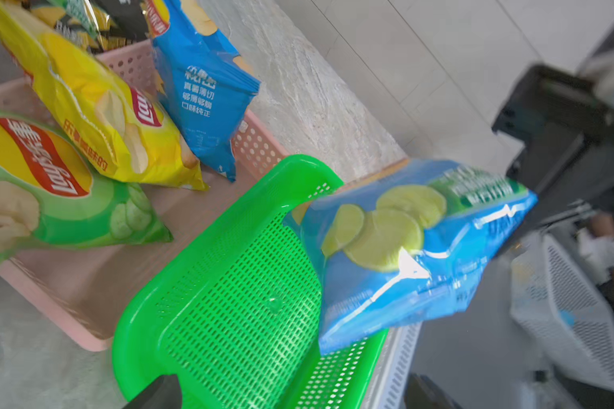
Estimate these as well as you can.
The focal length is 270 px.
Question: Sorting the image centre and the yellow foil chip bag at 119,127 by x descending, which comes first, the centre or the object?
Answer: the centre

Question: Pushing the yellow foil chip bag at 119,127 from its right side in the image, would it travel toward the edge or the middle of the photo?
Answer: the edge

Question: Relative to the blue foil chip bag at 402,239, is the camera's pointing error a leftward one?
Answer: yes

